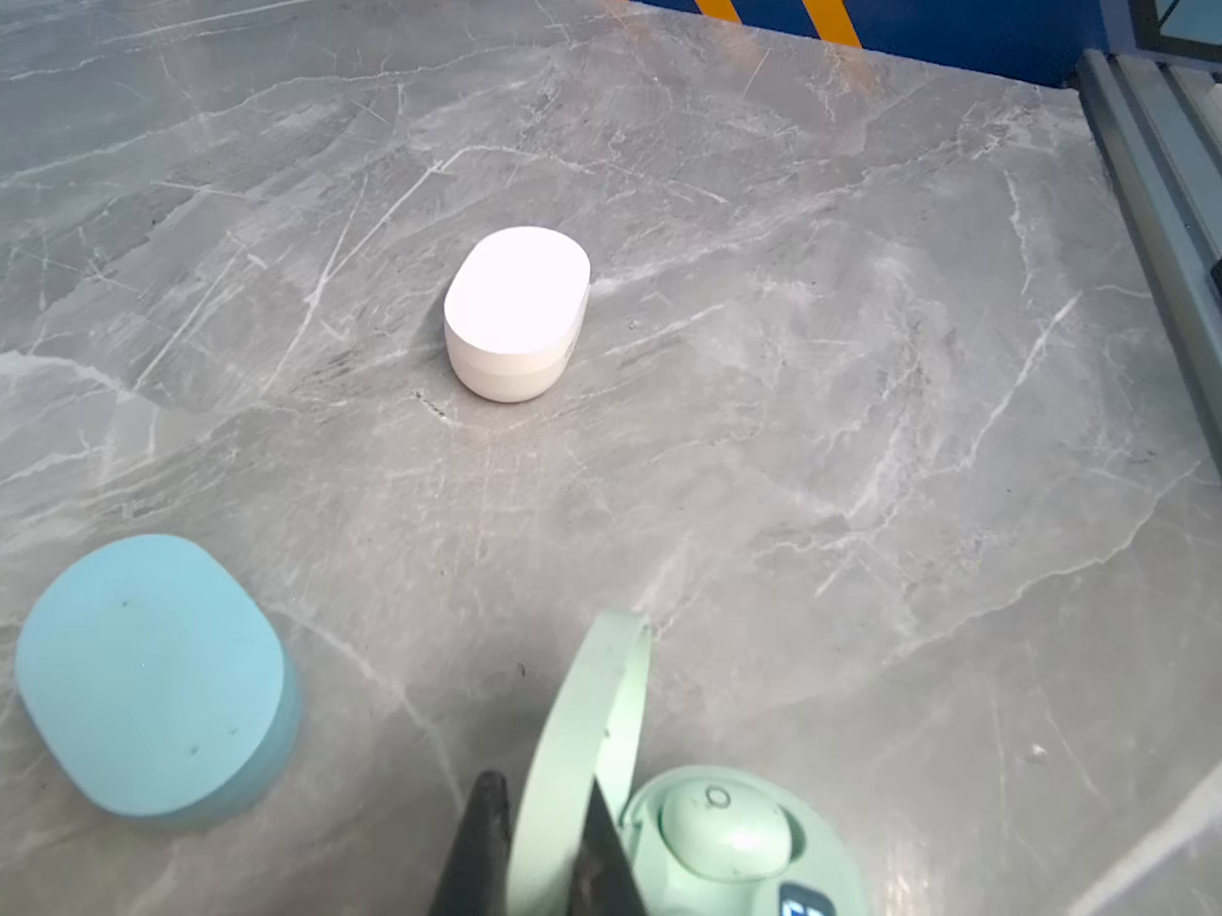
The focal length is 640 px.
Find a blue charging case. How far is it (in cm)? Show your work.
Position in the image: (155, 676)
Edges: (76, 562), (240, 808)
Apparent span = sqrt((240 - 76)**2 + (808 - 562)**2) = 296 px
Real span ~ 6.0 cm
Distance from the camera = focal length * real span / apparent span = 640 * 6.0 / 296 = 13.0 cm
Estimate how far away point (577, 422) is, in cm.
20.0
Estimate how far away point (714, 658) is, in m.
0.158
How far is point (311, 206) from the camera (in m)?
0.260
